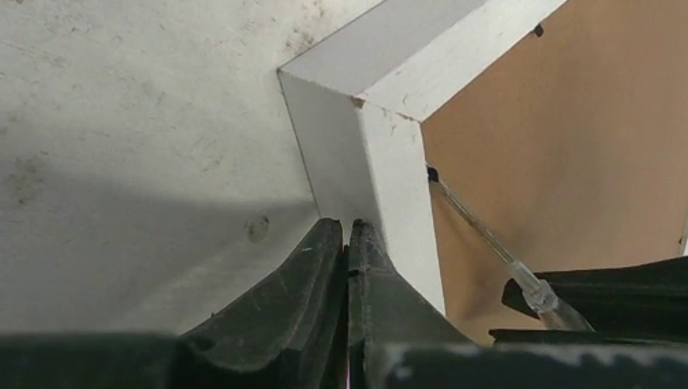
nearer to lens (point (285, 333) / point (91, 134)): point (285, 333)
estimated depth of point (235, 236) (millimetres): 144
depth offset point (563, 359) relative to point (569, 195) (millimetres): -237
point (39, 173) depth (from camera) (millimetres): 105
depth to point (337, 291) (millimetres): 117
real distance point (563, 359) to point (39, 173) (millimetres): 98
